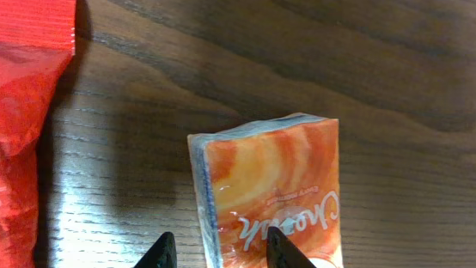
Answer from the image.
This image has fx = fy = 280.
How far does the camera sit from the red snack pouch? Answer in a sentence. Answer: The depth of the red snack pouch is 78 mm.
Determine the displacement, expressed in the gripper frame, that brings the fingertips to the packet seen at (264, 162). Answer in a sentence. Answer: Along the gripper's own axes, the packet seen at (264, 162) is offset from the fingertips by 16 mm right, 30 mm up and 10 mm forward.
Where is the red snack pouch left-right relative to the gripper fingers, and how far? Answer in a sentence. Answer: The left/right gap between the gripper fingers and the red snack pouch measures 59 mm left.
